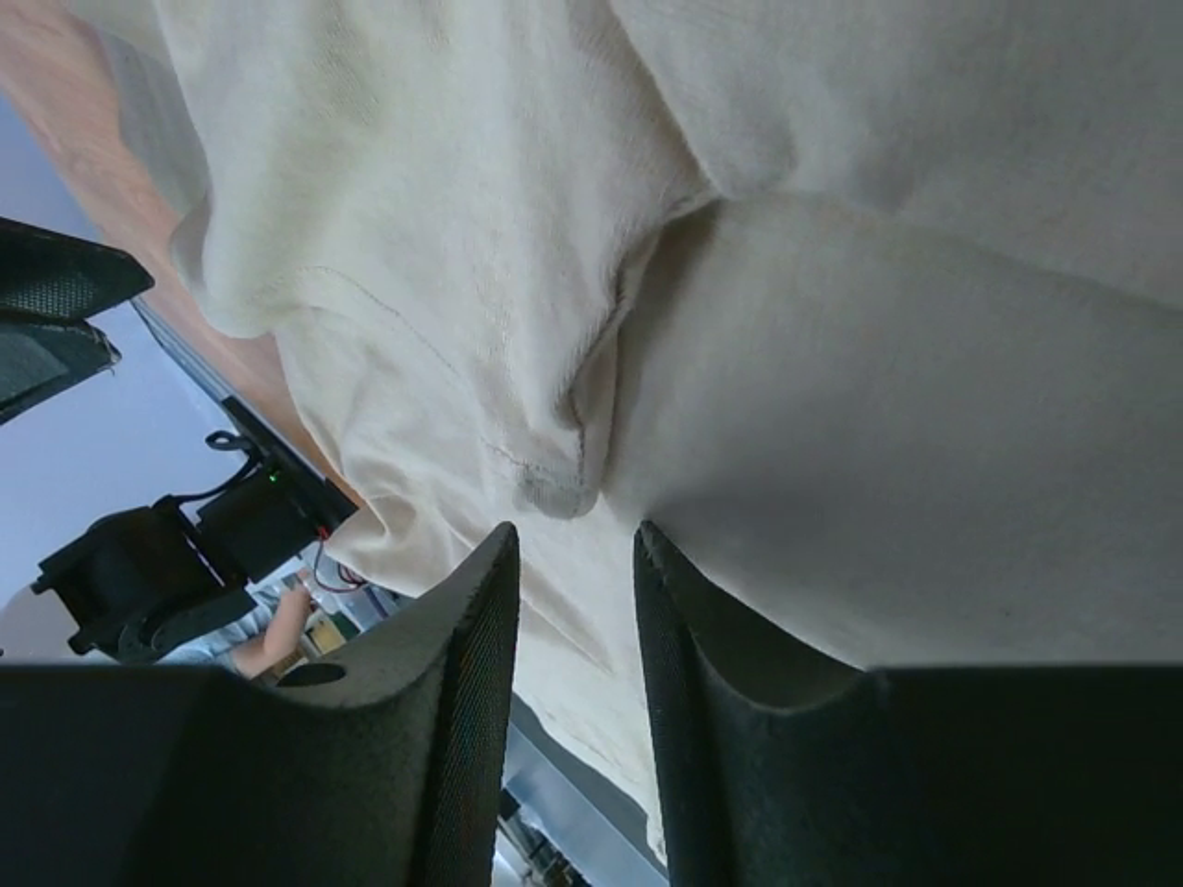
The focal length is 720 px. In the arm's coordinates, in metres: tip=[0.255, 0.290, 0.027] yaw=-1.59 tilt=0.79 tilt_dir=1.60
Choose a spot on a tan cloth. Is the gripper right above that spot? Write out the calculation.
Tan cloth: at (884, 392)
Spot straight below the gripper: (619, 502)
Offset right in the image ≈ 0.041 m
Offset up in the image ≈ 0.066 m
Image right, in the arm's axes = (cos(yaw), sin(yaw)) = (cos(-1.59), sin(-1.59)) = (-0.019, -1.000)
Image up, in the arm's axes = (-sin(yaw), cos(yaw)) = (1.000, -0.019)
Move = offset right × image right + offset up × image up = 0.041 × (-0.019, -1.000) + 0.066 × (1.000, -0.019) = (0.065, -0.042) m
Target = tip + move = (0.255, 0.290) + (0.065, -0.042) = (0.320, 0.248) m
Length of the move = √(0.065² + (-0.042)²) = 0.077 m
Lined up (within 0.02 m)? 0.077 ≥ 0.02, so no
